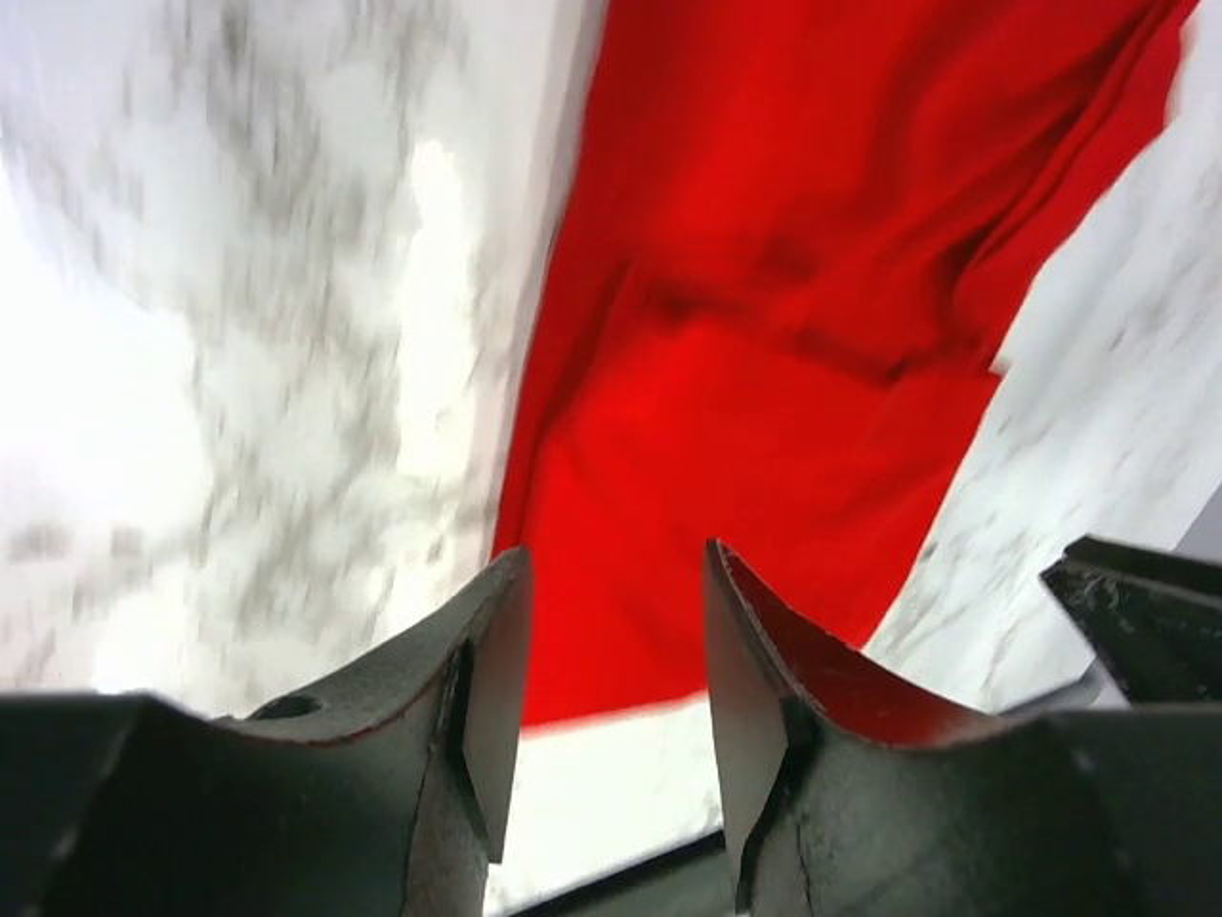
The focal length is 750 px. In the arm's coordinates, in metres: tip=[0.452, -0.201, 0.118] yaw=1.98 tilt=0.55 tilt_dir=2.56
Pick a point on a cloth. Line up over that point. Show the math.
Cloth: pixel (829, 190)
Spot straight below the gripper: (458, 356)
Offset right in the image ≈ 0.131 m
Offset up in the image ≈ 0.035 m
Image right, in the arm's axes = (cos(yaw), sin(yaw)) = (cos(1.98), sin(1.98)) = (-0.398, 0.917)
Image up, in the arm's axes = (-sin(yaw), cos(yaw)) = (-0.917, -0.398)
Move = offset right * image right + offset up * image up = 0.131 * (-0.398, 0.917) + 0.035 * (-0.917, -0.398) = (-0.084, 0.106) m
Target = tip + move = (0.452, -0.201) + (-0.084, 0.106) = (0.368, -0.095) m
Length of the move = sqrt((-0.084)^2 + 0.106^2) = 0.135 m
Lined up before moving (within 0.02 m)? 0.135 >= 0.02, so no
